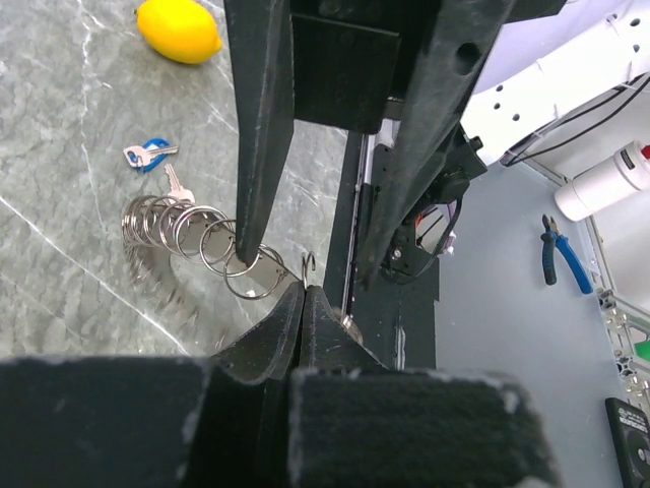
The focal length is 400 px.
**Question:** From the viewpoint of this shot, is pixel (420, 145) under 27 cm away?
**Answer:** yes

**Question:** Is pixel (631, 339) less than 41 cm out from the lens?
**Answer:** no

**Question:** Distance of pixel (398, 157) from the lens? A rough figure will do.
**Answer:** From the look of it, pixel (398, 157) is 12 cm from the camera.

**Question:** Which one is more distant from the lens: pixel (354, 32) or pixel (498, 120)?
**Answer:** Comparing pixel (498, 120) and pixel (354, 32), the more distant object is pixel (498, 120).

